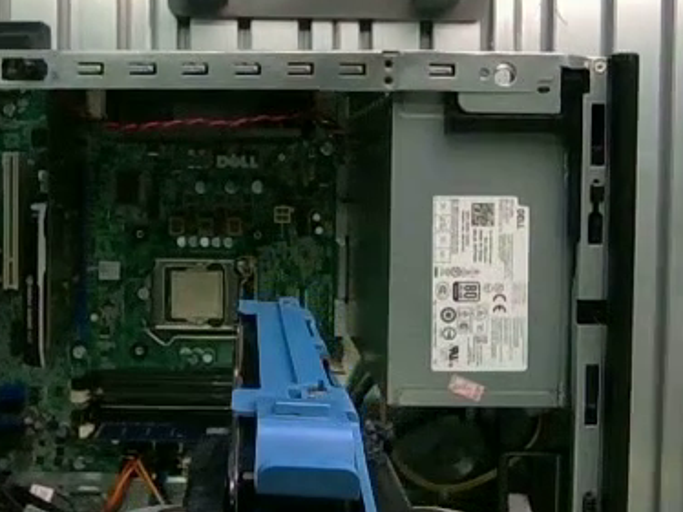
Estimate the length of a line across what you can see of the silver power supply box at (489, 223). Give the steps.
Physical size ~ 13.6 cm
Endpoints: (489, 96), (489, 405)
Size in pixels = 405 - 96 = 309 px
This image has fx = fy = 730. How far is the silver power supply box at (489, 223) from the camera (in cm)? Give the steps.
Distance = focal length * physical size / size in pixels = 730 * 13.6 / 309 = 32.1 cm
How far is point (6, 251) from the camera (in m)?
0.446
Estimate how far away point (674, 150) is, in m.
0.473
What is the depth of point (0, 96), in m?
0.460
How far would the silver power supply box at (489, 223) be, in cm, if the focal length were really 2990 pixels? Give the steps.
Distance = focal length * physical size / size in pixels = 2990 * 13.6 / 309 = 131.6 cm
